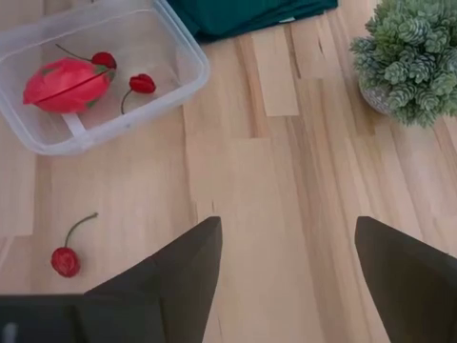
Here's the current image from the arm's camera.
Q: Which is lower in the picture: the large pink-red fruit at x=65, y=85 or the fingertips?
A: the fingertips
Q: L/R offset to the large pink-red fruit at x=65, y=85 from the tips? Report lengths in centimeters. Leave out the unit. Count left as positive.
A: +18.1
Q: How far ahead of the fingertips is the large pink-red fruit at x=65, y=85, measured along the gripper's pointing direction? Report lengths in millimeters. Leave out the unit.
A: 175
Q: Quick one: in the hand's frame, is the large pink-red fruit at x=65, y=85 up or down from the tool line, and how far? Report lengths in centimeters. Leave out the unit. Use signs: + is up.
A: +3.5
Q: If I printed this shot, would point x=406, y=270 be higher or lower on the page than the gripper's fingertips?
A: lower
